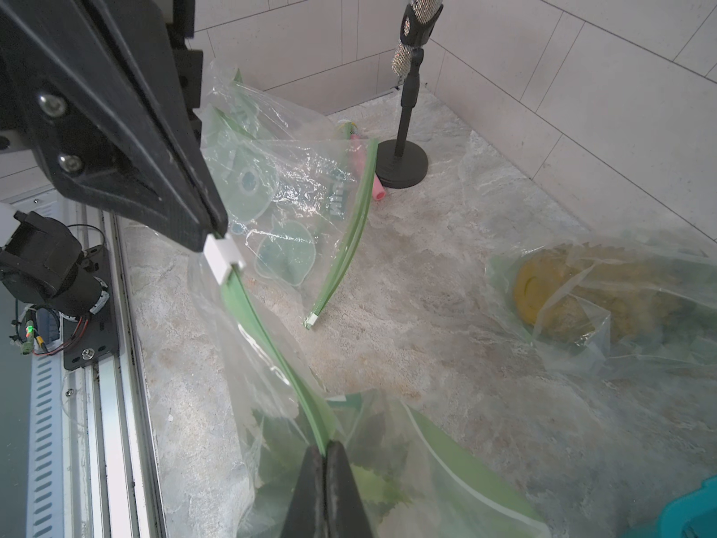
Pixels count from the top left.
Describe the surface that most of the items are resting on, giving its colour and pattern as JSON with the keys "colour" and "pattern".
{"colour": "grey and beige", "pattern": "mottled, stone-like"}
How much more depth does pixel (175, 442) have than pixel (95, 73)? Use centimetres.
around 25.5 centimetres
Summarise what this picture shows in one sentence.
A black gripper holds the white slider of a clear bag with a green zip strip over a mottled stone-like surface, with other filled plastic bags and a black stand with a round base nearby.
